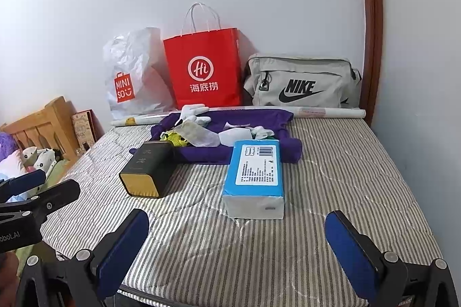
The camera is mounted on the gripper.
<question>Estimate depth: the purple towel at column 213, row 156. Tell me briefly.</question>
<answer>Approximately 17.8 inches.</answer>
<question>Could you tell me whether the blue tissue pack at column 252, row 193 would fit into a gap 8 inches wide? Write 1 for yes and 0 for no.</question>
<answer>1</answer>
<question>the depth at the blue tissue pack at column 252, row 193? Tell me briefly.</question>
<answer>Somewhere near 11.6 inches.</answer>
